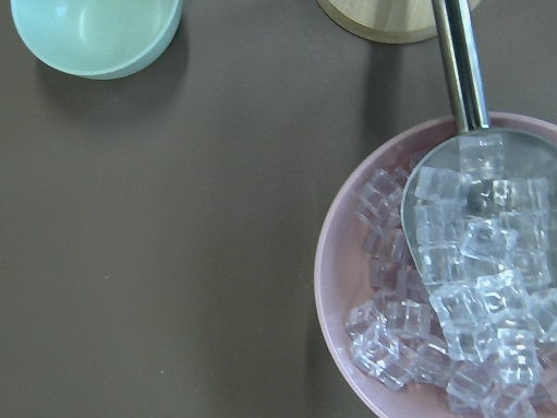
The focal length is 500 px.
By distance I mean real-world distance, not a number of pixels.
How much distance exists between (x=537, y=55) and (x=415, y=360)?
0.255 meters

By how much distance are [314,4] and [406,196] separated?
205 mm

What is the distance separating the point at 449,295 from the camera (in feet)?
0.998

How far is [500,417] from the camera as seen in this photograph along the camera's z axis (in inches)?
11.94

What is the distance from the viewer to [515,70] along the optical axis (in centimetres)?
40.0

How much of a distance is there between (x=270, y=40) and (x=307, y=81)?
4.7 centimetres

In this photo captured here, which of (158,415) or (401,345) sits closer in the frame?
(401,345)

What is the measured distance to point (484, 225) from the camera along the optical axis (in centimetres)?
30.5

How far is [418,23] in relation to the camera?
0.399m

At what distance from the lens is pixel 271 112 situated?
414 mm

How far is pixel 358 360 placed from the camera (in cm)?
32.0

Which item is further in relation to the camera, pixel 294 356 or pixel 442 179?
pixel 294 356

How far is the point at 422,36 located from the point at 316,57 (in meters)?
0.085

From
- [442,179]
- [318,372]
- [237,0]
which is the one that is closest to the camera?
[442,179]

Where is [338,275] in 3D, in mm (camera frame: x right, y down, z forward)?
(40, 45, 340)

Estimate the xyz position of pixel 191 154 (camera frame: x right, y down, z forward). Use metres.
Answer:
(-0.073, -0.045, 0.417)

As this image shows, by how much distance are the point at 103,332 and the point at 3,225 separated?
0.127 m

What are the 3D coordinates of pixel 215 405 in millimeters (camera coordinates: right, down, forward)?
(-50, 155, 397)

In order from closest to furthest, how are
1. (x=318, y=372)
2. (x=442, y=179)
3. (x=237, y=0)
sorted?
1. (x=442, y=179)
2. (x=318, y=372)
3. (x=237, y=0)

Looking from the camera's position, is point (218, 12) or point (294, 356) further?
point (218, 12)

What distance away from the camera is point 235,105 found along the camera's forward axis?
0.417 metres

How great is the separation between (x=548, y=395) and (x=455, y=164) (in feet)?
0.493

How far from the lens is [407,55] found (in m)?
0.409
